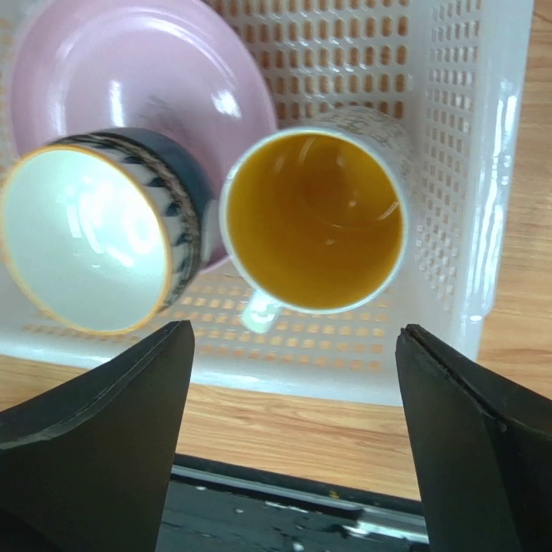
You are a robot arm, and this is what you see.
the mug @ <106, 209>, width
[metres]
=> About 0.130 m.
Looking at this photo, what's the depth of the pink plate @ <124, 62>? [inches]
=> The camera is 13.3 in from the pink plate @ <124, 62>.
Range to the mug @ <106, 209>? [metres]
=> I'd say 0.271 m.
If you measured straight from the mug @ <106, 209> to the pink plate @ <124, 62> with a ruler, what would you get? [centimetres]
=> Estimated: 13.0 cm.
